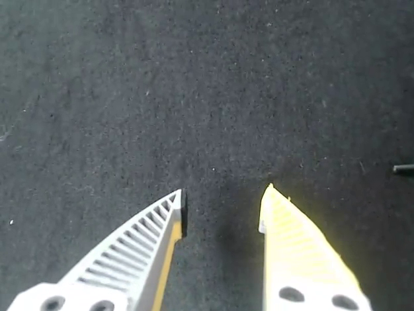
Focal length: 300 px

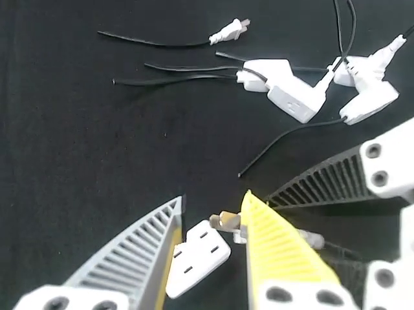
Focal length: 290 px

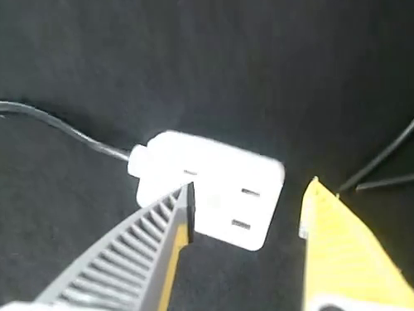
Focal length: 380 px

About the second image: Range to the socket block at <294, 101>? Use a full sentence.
The camera sees the socket block at <294, 101> at a depth of 27.3 cm.

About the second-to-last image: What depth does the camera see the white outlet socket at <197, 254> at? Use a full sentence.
Relative to the camera, the white outlet socket at <197, 254> sits at a depth of 21.1 cm.

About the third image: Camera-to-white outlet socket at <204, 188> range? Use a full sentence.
From the look of it, the white outlet socket at <204, 188> is 14.7 cm from the camera.

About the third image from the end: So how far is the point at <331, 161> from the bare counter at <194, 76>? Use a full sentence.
The point at <331, 161> and the bare counter at <194, 76> are 8.0 cm apart.

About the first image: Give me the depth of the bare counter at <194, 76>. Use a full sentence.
The bare counter at <194, 76> lies at roughly 16.1 cm from the camera.

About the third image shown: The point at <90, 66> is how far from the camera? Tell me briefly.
The point at <90, 66> sits 15.9 cm from the camera.

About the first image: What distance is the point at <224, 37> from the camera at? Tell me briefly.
The depth of the point at <224, 37> is 16.1 cm.

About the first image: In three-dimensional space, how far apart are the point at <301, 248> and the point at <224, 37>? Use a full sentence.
A straight line from the point at <301, 248> to the point at <224, 37> would be 11.6 cm long.

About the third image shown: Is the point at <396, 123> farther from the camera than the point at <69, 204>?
no

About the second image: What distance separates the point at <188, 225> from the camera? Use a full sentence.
The image puts the point at <188, 225> at a depth of 23.2 cm.

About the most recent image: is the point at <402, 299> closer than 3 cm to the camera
no

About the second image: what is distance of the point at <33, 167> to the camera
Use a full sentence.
The image puts the point at <33, 167> at a depth of 24.3 cm.

